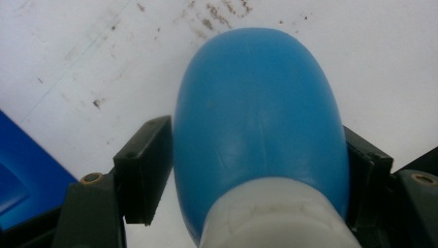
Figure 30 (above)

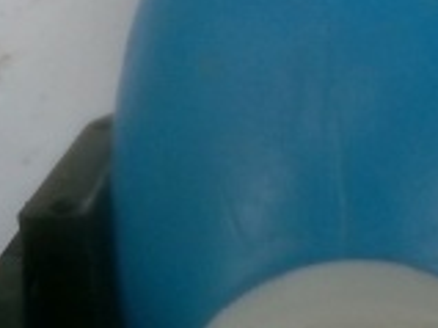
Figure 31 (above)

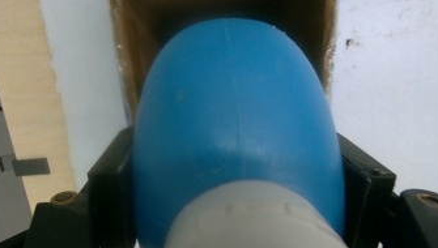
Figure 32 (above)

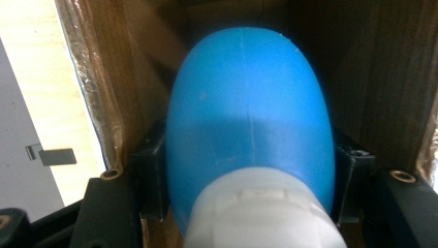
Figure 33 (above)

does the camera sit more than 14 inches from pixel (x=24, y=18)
no
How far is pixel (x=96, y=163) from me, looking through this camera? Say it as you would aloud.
eleven inches
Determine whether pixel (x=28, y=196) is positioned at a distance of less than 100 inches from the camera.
yes
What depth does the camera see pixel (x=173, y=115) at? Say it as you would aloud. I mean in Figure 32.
three inches
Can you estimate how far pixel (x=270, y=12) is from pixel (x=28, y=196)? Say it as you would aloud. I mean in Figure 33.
fifty-six inches
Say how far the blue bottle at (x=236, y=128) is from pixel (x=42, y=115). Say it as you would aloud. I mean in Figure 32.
thirteen inches
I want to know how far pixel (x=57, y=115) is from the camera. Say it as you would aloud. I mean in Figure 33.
ten inches
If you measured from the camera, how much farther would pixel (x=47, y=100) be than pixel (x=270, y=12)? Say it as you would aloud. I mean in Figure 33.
two inches
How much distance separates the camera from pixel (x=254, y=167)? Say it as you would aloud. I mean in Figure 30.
three inches
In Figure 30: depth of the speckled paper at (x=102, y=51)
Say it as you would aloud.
eight inches
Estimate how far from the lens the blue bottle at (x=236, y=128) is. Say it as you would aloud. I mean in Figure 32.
three inches
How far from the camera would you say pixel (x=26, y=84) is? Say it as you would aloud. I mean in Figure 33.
ten inches
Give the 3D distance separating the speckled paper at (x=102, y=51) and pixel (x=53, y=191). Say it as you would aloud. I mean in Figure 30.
six inches
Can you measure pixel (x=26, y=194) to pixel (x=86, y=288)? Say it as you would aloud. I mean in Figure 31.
eight inches
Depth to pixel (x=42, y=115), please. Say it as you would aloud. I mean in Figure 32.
twelve inches
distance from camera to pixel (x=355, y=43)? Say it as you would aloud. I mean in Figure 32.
eleven inches
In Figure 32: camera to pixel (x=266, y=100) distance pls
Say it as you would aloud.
three inches
